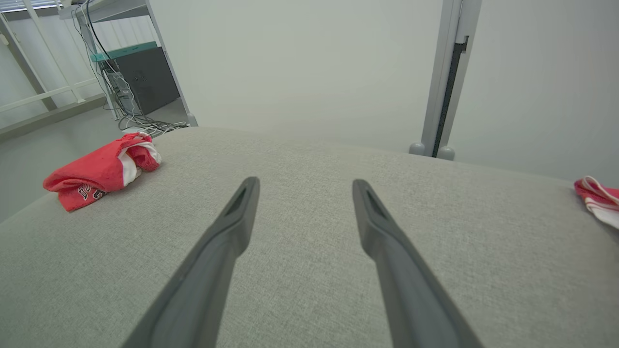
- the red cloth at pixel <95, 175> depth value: 33.3 centimetres
